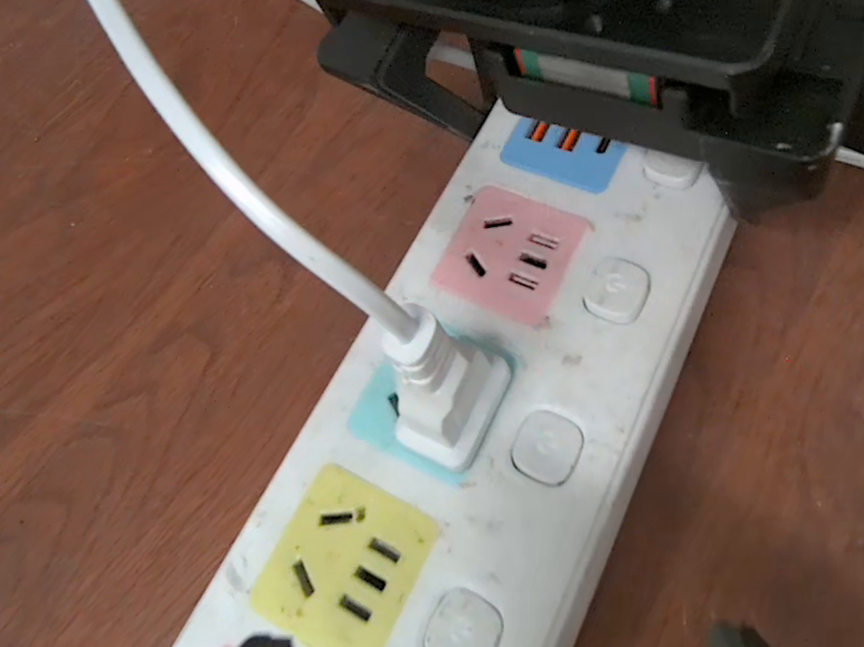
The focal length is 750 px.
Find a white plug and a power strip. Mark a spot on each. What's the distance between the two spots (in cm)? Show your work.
White plug: at (454, 380), depth ≈ 15.8 cm
Power strip: at (424, 576), depth ≈ 15.5 cm
Offset in the image plane ≈ 3.8 cm
Depth offset = 15.8 - 15.5 = 0.3 cm
Distance = sqrt(offset in the image plane^2 + depth offset^2) = sqrt(3.8^2 + 0.3^2) = 3.8 cm
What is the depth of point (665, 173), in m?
0.194
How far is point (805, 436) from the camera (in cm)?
19.5
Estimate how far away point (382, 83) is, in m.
0.181
